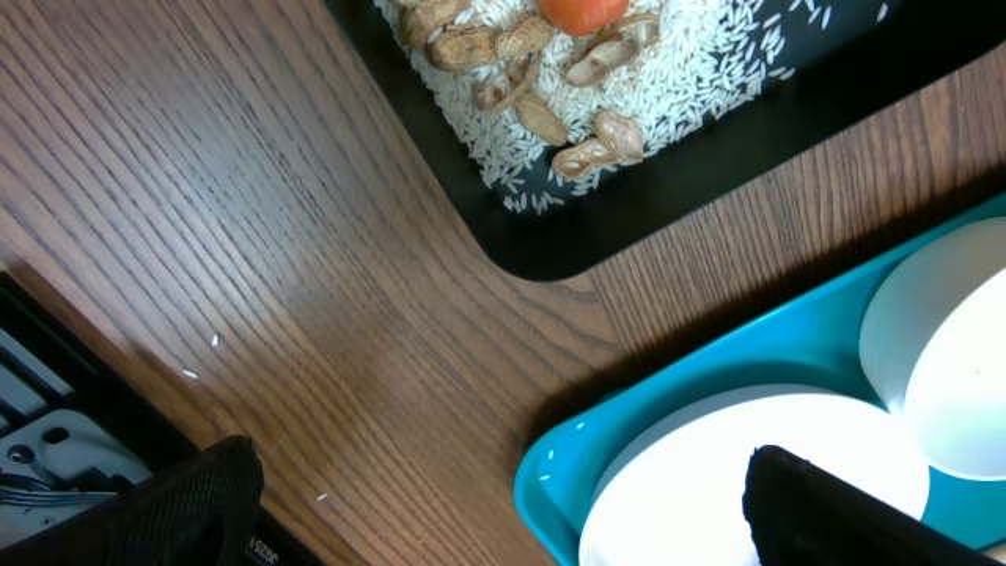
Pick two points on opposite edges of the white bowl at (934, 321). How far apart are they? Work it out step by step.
Real size: about 9.6 cm
Opposite edges: (932, 242), (932, 464)
Size in pixels = 464 - 242 = 222 px
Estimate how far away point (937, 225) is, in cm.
21.3
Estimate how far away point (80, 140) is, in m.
0.18
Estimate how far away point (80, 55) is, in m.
0.17
